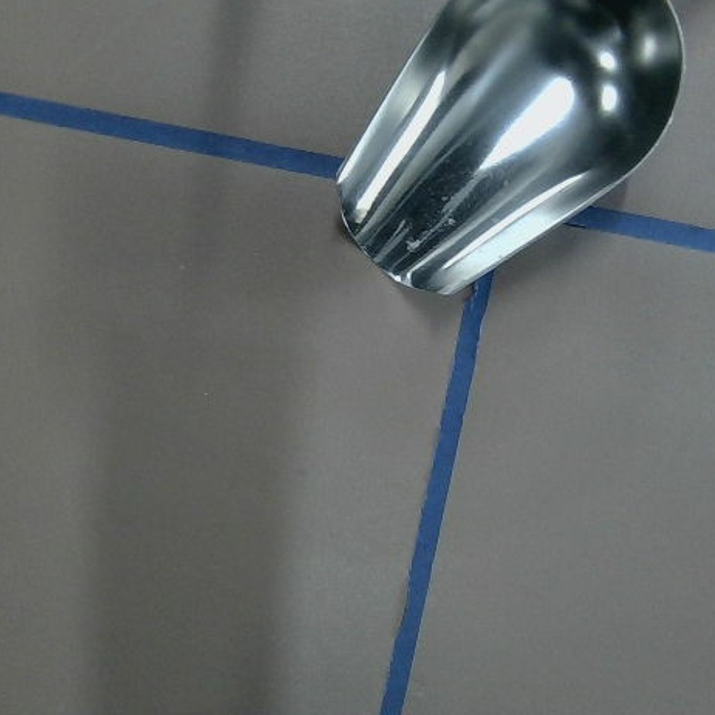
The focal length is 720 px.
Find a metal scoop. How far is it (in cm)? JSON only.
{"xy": [536, 95], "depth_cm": 29.4}
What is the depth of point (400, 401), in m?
0.33
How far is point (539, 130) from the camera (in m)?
0.29
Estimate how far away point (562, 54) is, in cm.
29.0
